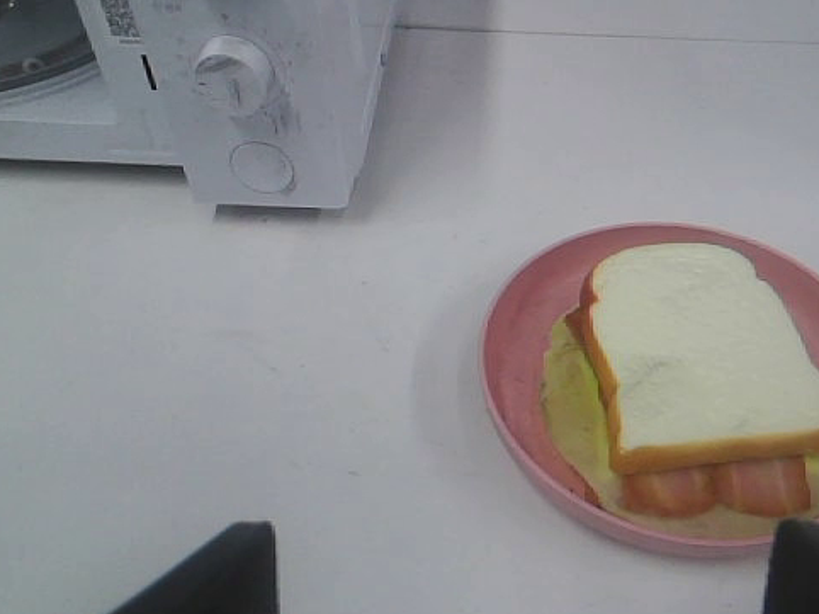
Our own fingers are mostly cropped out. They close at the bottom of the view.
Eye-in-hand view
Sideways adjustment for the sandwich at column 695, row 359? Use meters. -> Right by 0.087 meters
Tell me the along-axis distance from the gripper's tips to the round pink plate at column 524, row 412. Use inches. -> 11.4 inches
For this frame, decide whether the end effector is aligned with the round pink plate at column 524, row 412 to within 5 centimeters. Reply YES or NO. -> NO
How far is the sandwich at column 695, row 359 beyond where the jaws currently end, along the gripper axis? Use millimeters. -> 272 millimeters
